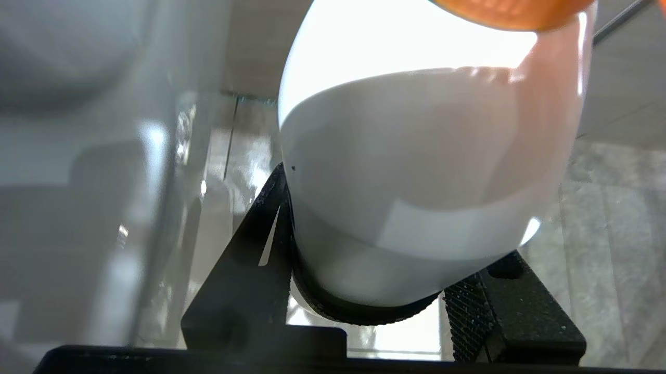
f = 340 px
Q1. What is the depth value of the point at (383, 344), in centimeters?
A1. Approx. 48.8 centimeters.

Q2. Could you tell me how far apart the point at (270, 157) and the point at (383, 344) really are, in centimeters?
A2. Approx. 37.0 centimeters.

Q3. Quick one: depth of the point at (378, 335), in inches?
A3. Approx. 19.2 inches.

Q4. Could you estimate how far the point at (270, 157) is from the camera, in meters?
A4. Approx. 0.620 meters.

